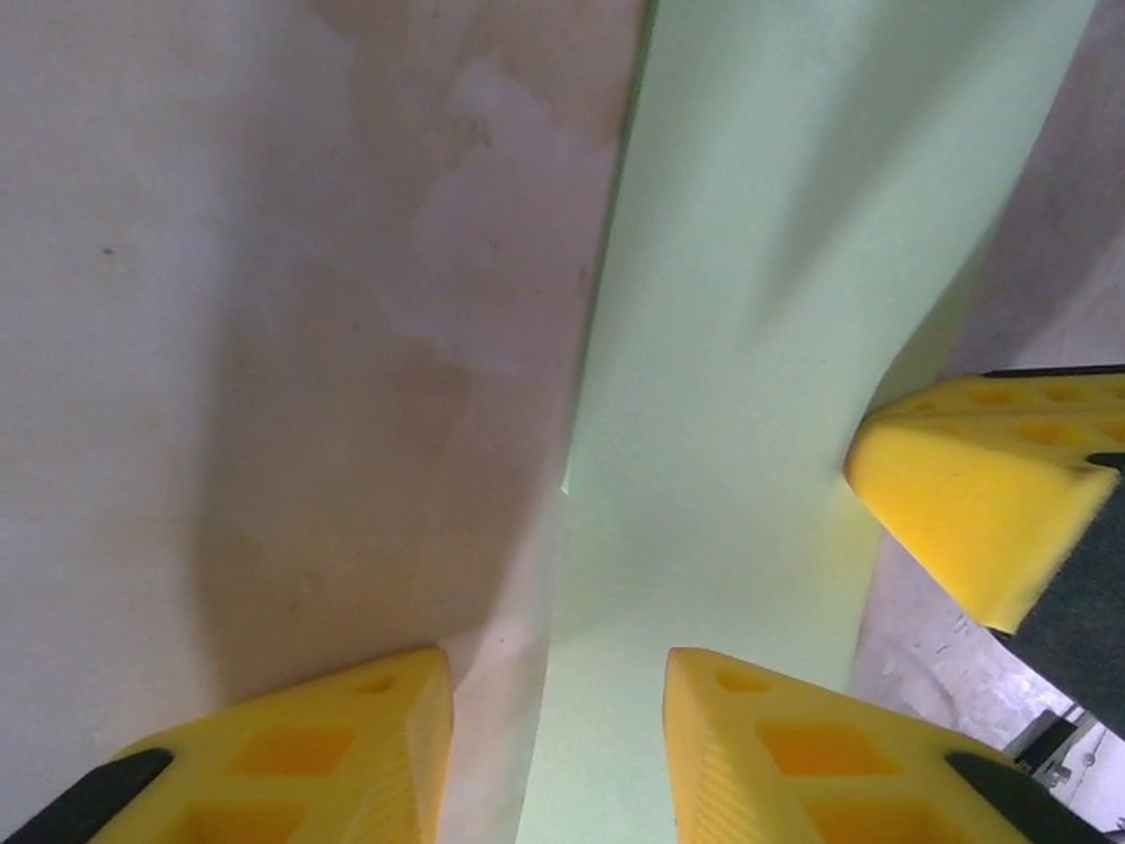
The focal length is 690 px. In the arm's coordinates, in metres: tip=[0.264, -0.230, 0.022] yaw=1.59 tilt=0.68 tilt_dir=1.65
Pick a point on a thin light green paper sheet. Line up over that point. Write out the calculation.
Thin light green paper sheet: at (827, 157)
Spot straight below the gripper: (518, 644)
Offset right in the picture ~ 0.056 m
Offset up in the picture ~ 0.065 m
Picture right, in the arm's axes = (cos(yaw), sin(yaw)) = (cos(1.59), sin(1.59)) = (-0.019, 1.000)
Picture up, in the arm's axes = (-sin(yaw), cos(yaw)) = (-1.000, -0.019)
Move = offset right * picture right + offset up * picture up = 0.056 * (-0.019, 1.000) + 0.065 * (-1.000, -0.019) = (-0.066, 0.055) m
Goal = tip + move = (0.264, -0.230) + (-0.066, 0.055) = (0.198, -0.175) m
Length of the move = sqrt((-0.066)**2 + 0.055**2) = 0.086 m
Lined up before moving (within 0.02 m)? 0.086 >= 0.02, so no
